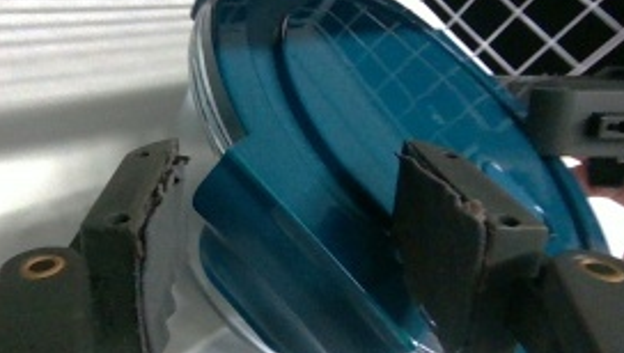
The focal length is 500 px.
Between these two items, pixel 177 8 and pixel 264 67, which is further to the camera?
pixel 177 8

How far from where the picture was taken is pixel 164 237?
81 mm

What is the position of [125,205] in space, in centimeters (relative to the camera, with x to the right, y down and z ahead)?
(-2.9, 0.4, 7.4)

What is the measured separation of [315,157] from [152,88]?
0.386 ft

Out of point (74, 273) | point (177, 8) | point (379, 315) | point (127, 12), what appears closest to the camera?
point (74, 273)

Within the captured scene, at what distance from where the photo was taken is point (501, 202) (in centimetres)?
8.0

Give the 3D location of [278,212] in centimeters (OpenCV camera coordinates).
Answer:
(-0.6, 0.6, 8.4)

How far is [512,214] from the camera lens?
0.08 metres

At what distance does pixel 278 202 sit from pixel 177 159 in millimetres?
24

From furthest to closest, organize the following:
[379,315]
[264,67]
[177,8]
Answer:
[177,8] > [264,67] > [379,315]

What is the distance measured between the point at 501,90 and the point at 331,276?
152 mm

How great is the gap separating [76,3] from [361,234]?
17.0 cm

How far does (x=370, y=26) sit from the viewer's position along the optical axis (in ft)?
0.60

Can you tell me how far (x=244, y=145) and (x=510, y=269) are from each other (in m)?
0.04

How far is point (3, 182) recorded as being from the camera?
0.13 meters

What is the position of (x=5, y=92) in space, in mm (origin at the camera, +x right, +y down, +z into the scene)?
(-100, -27, 149)

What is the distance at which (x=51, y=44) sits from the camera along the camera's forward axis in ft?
0.57

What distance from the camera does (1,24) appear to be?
0.542 ft

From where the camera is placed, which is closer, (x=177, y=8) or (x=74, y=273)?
(x=74, y=273)

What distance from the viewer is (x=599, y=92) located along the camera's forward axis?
194mm

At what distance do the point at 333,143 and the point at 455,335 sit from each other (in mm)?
42

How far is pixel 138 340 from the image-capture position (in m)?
0.07
